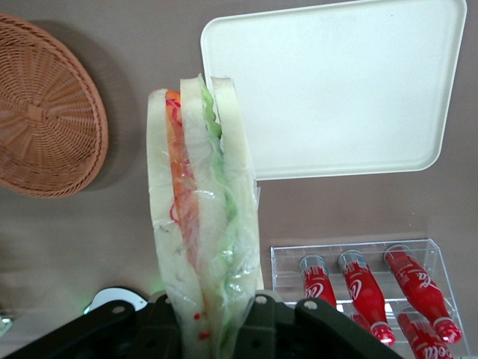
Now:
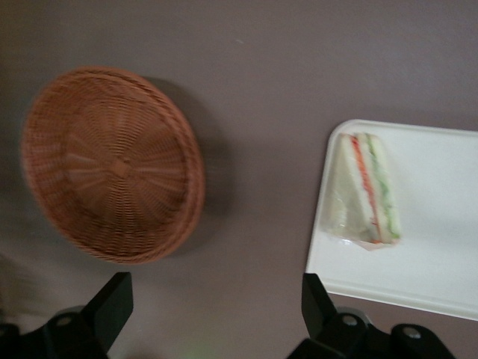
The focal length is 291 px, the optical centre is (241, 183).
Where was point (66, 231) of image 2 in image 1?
[5, 180]
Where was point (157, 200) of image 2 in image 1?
[77, 134]
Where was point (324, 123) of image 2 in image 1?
[193, 29]
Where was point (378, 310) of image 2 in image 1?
[287, 188]
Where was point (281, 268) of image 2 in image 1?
hidden
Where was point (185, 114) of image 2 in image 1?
[75, 49]
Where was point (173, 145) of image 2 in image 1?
[72, 79]
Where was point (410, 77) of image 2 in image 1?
out of view
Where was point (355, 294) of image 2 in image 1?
[264, 178]
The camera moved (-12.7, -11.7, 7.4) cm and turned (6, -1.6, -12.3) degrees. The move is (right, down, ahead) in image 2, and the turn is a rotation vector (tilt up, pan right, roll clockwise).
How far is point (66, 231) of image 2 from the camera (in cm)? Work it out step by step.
In image 1: (5, 180)
Lens distortion: small
Without the rotation = (5, 180) rotated by (-6, 1.6, 12.3) degrees = (22, 162)
Disparity in y = 162 - 231 = -69 px
Pixels from centre = 162 - 183 = -21 px
Depth = (focal length * move down - pixels from centre * move ahead) / disparity = (291 * (-11.7) - (-21) * 7.4) / (-69) = (-3404.7 - (-155.4)) / (-69) = -3249.3 / (-69) = 47.1 cm
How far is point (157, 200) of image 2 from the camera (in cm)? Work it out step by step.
In image 1: (77, 134)
Lens distortion: small
Without the rotation = (77, 134) rotated by (-6, 1.6, 12.3) degrees = (101, 133)
Disparity in y = 133 - 200 = -67 px
Pixels from centre = 133 - 183 = -50 px
Depth = (focal length * move down - pixels from centre * move ahead) / disparity = (291 * (-11.7) - (-50) * 7.4) / (-67) = (-3404.7 - (-370)) / (-67) = -3034.7 / (-67) = 45.3 cm
